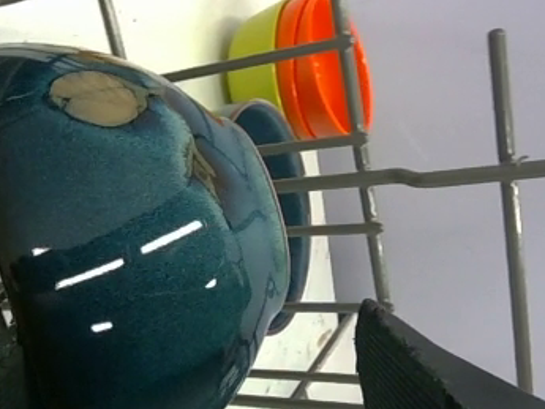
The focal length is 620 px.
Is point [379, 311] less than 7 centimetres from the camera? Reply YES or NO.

NO.

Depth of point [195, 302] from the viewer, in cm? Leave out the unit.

12.5

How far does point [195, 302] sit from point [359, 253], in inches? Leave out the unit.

24.5

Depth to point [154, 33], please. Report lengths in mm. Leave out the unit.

387

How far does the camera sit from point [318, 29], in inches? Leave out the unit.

18.4

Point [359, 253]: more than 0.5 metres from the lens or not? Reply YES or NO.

YES.

